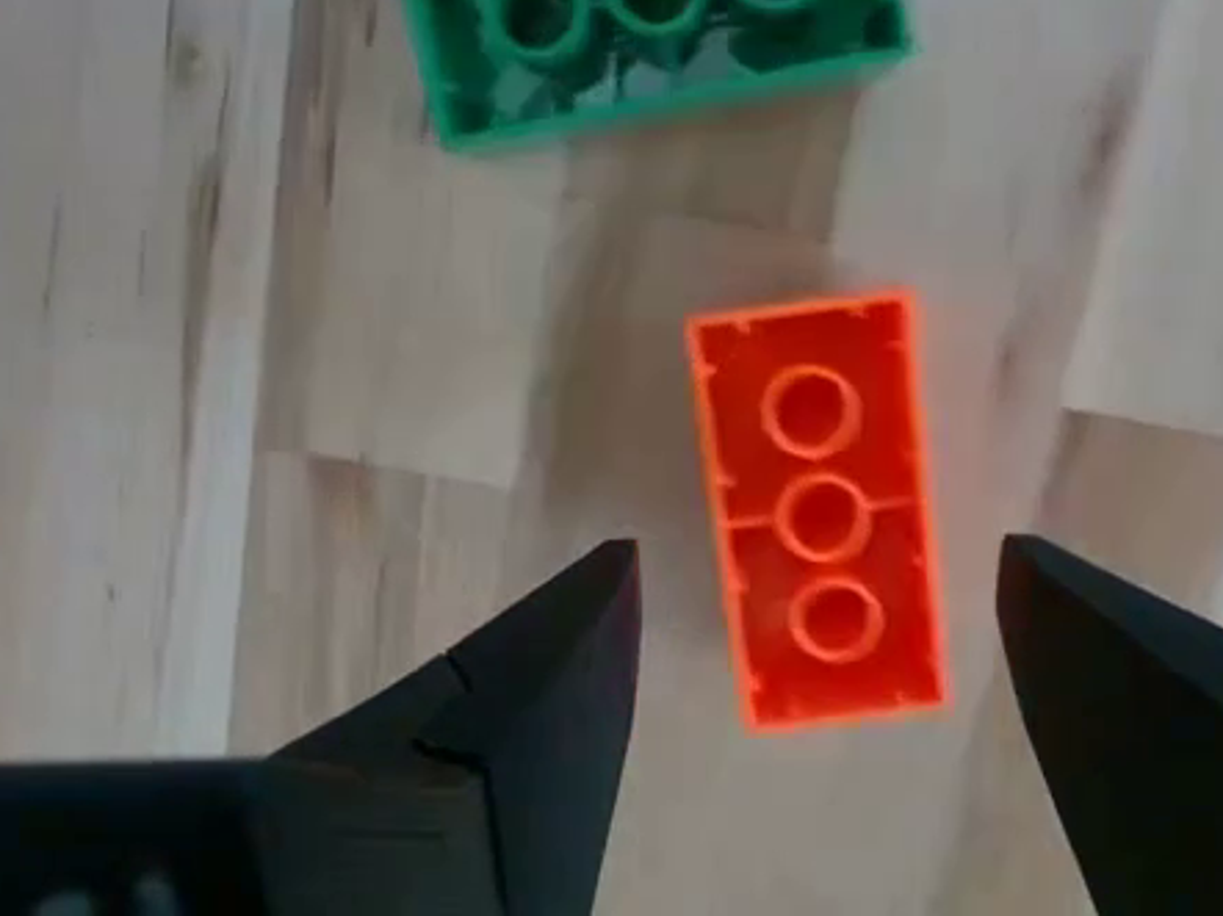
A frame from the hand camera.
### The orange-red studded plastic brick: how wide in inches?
Close to 1.2 in.

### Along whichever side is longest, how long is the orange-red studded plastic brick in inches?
close to 2.5 in

